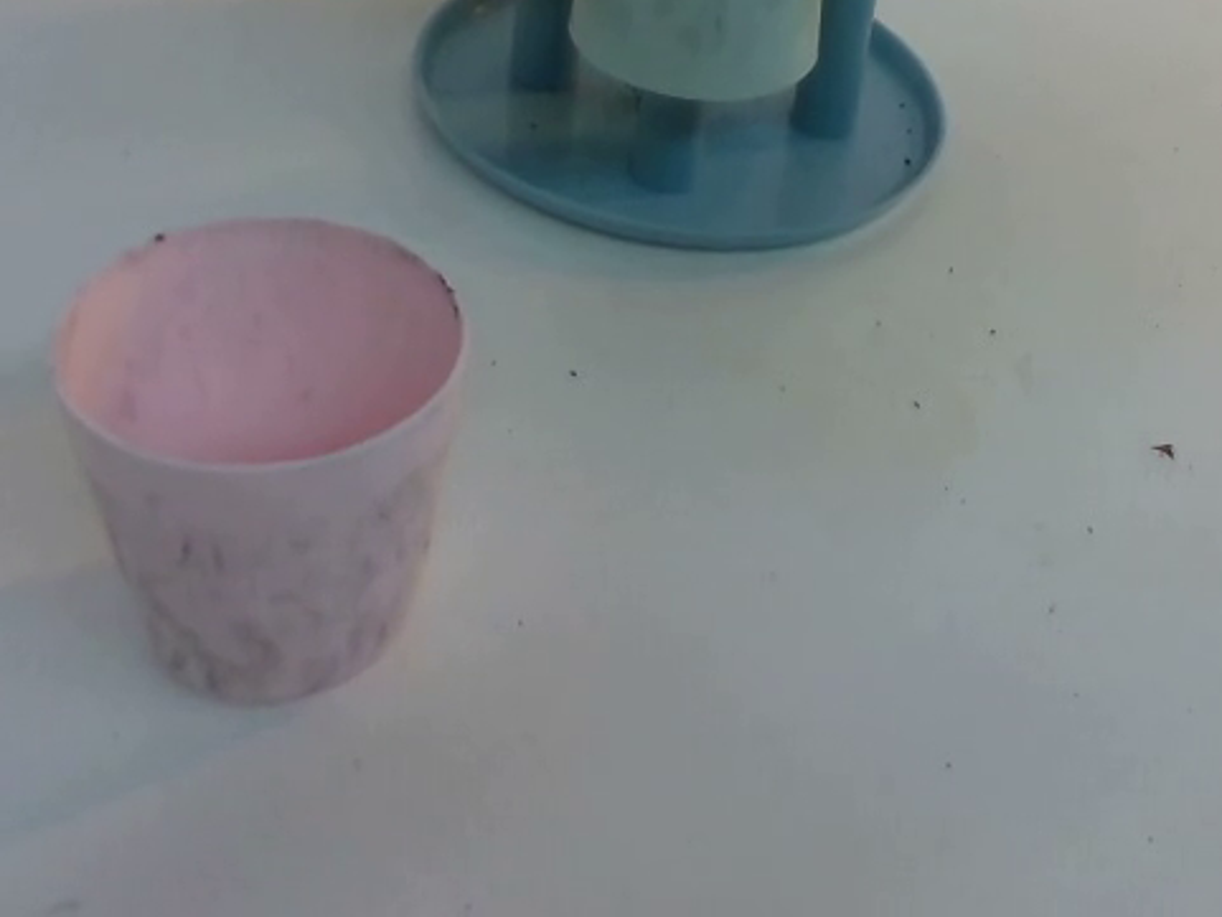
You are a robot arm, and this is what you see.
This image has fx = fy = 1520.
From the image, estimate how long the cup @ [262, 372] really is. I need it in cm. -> 10.1cm
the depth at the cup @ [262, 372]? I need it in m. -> 0.337m
